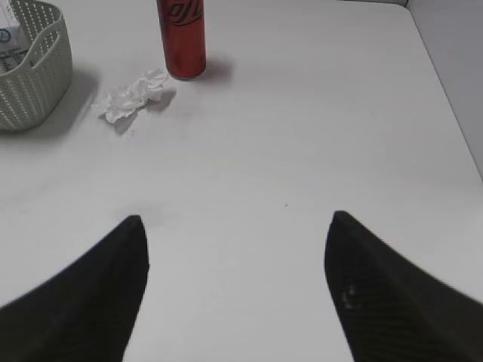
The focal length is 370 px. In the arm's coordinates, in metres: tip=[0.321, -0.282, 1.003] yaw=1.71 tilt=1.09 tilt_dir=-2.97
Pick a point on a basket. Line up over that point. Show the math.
Basket: at (29, 87)
Going straight down, the gripper lands: below the picture
Gap right in the picture ≈ -0.217 m
Gap up in the picture ≈ 0.248 m
Picture right, in the arm's axes = (cos(yaw), sin(yaw)) = (cos(1.71), sin(1.71)) = (-0.139, 0.990)
Picture up, in the arm's axes = (-sin(yaw), cos(yaw)) = (-0.990, -0.139)
Move = gap right × picture right + gap up × picture up = -0.217 × (-0.139, 0.990) + 0.248 × (-0.990, -0.139) = (-0.215, -0.249) m
Target = tip + move = (0.321, -0.282) + (-0.215, -0.249) = (0.106, -0.531) m
Length of the move = √((-0.215)² + (-0.249)²) = 0.329 m
Lined up already (within 0.02 m)? 0.329 ≥ 0.02, so no
